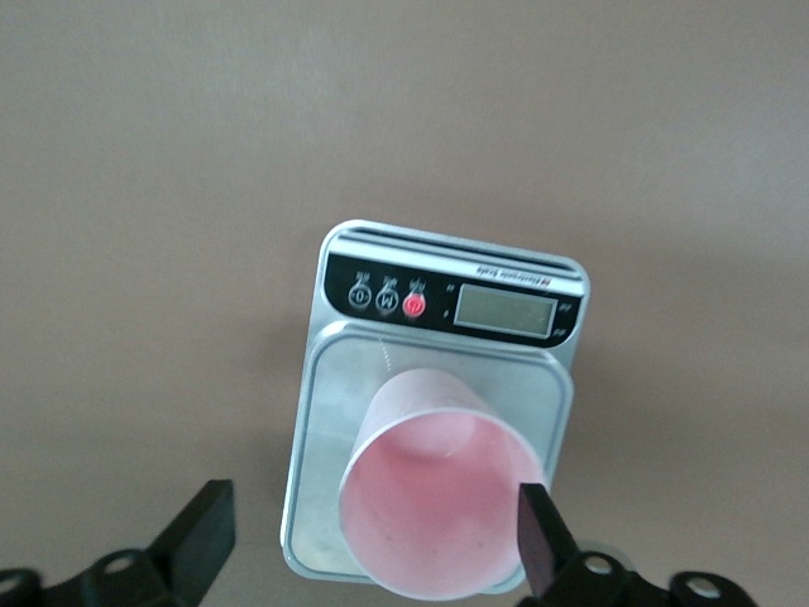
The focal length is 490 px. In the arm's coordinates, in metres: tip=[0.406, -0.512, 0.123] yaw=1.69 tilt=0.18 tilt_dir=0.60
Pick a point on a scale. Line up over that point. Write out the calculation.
Scale: pixel (489, 315)
Going straight down, the gripper lands at: (374, 427)
Offset right in the picture ≈ 0.065 m
Offset up in the picture ≈ 0.030 m
Picture right, in the arm's axes = (cos(yaw), sin(yaw)) = (cos(1.69), sin(1.69)) = (-0.119, 0.993)
Picture up, in the arm's axes = (-sin(yaw), cos(yaw)) = (-0.993, -0.119)
Move = offset right × picture right + offset up × picture up = 0.065 × (-0.119, 0.993) + 0.030 × (-0.993, -0.119) = (-0.038, 0.061) m
Target = tip + move = (0.406, -0.512) + (-0.038, 0.061) = (0.368, -0.451) m
Length of the move = √((-0.038)² + 0.061²) = 0.072 m
Already lined up (within 0.02 m)? 0.072 ≥ 0.02, so no
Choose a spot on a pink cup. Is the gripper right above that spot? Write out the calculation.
Pink cup: pixel (436, 471)
Going straight down, the gripper lands at: (374, 427)
Offset right in the picture ≈ 0.032 m
Offset up in the picture ≈ -0.050 m
Picture right, in the arm's axes = (cos(yaw), sin(yaw)) = (cos(1.69), sin(1.69)) = (-0.119, 0.993)
Picture up, in the arm's axes = (-sin(yaw), cos(yaw)) = (-0.993, -0.119)
Move = offset right × picture right + offset up × picture up = 0.032 × (-0.119, 0.993) + (-0.050) × (-0.993, -0.119) = (0.046, 0.038) m
Target = tip + move = (0.406, -0.512) + (0.046, 0.038) = (0.452, -0.474) m
Length of the move = √(0.046² + 0.038²) = 0.060 m
Lined up (within 0.02 m)? 0.060 ≥ 0.02, so no
